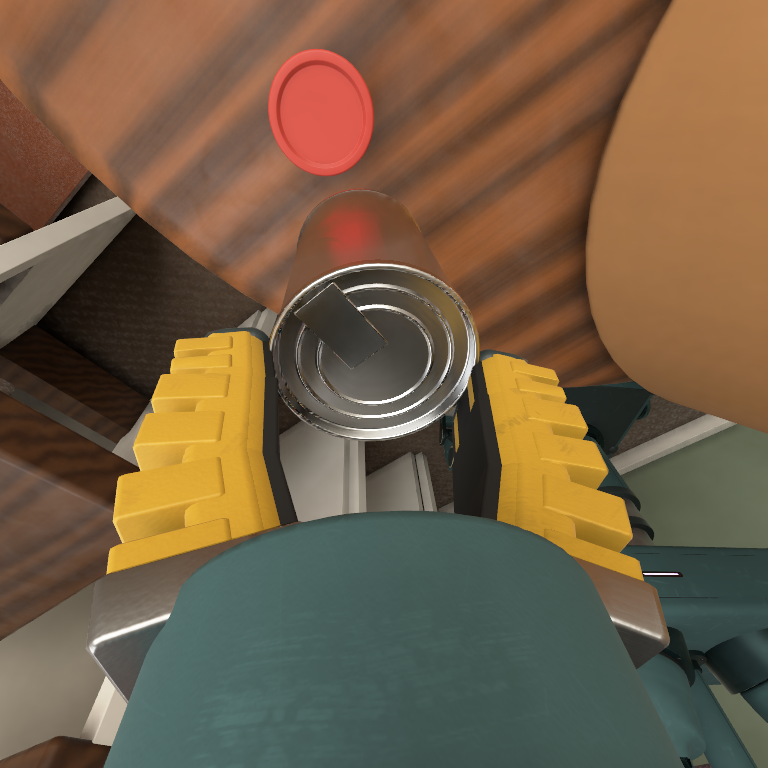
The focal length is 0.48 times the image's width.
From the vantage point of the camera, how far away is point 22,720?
91.6 centimetres

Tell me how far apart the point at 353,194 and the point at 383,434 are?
103 millimetres

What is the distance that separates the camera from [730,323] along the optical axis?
0.28 meters

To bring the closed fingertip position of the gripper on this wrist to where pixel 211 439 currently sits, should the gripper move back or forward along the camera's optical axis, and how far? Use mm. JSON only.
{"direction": "back", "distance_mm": 45}

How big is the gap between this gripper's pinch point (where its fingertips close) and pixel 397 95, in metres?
0.29

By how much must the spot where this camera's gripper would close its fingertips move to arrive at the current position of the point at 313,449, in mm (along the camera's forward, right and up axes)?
(1187, -234, -216)

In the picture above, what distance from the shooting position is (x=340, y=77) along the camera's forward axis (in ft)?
0.75

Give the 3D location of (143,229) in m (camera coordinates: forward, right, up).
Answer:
(1.058, -0.658, 0.422)

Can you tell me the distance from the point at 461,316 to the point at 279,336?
0.05m

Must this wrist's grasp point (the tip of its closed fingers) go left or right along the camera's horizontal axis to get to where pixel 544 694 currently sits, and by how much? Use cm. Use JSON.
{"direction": "right", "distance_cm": 1.8}

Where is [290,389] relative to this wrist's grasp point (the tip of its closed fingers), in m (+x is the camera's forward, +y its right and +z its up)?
(0.002, -0.025, 0.003)

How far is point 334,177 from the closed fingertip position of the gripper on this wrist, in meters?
0.28

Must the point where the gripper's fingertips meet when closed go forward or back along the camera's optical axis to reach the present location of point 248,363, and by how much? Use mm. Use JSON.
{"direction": "back", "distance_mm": 22}

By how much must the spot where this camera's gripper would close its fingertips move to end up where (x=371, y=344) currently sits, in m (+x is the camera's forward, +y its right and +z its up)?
(-0.007, 0.000, 0.016)

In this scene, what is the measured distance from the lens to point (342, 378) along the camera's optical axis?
0.12 m

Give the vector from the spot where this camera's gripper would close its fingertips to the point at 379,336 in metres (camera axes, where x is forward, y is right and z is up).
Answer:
(-0.009, 0.003, 0.018)

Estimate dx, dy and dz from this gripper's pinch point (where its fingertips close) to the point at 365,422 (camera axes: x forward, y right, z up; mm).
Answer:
(13, -2, -8)

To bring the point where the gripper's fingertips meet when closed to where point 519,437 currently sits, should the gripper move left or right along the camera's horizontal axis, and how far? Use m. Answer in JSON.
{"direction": "right", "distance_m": 0.034}

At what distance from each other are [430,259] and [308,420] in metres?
0.06

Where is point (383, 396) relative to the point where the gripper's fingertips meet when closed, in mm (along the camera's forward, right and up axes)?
(7, 4, 1)
